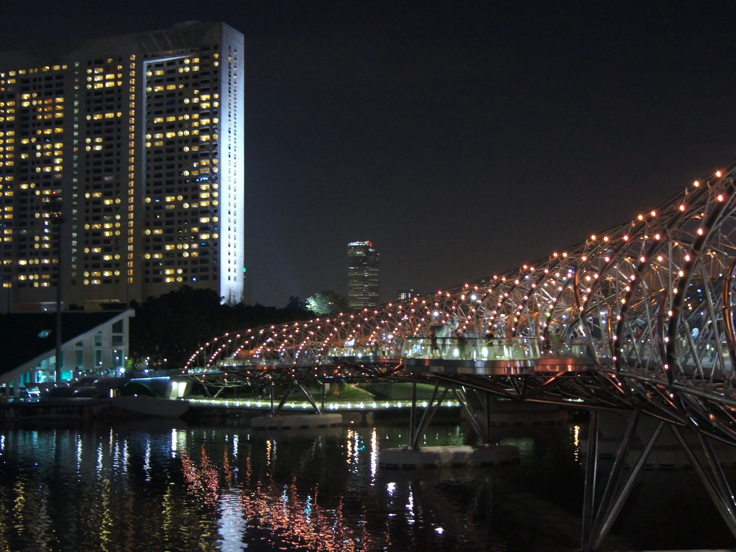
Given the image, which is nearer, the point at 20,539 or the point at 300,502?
the point at 20,539

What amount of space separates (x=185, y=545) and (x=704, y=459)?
30139mm

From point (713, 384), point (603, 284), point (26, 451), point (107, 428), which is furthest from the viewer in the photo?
point (107, 428)

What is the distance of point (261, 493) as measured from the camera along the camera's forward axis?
4454 centimetres

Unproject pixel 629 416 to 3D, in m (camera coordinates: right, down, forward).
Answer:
(13.31, 7.15, 45.05)

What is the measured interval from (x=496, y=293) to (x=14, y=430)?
44.1m

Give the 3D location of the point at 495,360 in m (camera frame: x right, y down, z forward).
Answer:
(5.04, 3.34, 35.05)

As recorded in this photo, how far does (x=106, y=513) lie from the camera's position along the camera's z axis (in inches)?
1565

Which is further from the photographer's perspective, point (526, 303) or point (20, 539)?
point (526, 303)

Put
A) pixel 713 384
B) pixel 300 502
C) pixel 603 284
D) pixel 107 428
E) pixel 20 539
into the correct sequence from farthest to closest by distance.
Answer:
pixel 107 428 → pixel 603 284 → pixel 300 502 → pixel 20 539 → pixel 713 384

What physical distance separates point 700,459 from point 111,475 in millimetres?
32875

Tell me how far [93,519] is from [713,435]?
2653 centimetres

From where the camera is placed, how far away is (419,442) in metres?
54.7

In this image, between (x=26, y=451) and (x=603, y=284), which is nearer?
(x=603, y=284)

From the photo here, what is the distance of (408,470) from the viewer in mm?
50727

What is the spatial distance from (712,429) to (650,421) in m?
29.1

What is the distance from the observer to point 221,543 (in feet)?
110

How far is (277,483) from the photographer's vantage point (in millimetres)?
47827

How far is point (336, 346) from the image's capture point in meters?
79.1

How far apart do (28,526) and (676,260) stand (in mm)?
35436

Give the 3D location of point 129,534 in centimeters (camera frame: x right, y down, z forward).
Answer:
(-956, 1036, 3540)

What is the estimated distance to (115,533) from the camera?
35590 millimetres

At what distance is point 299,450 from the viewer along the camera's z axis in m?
62.2
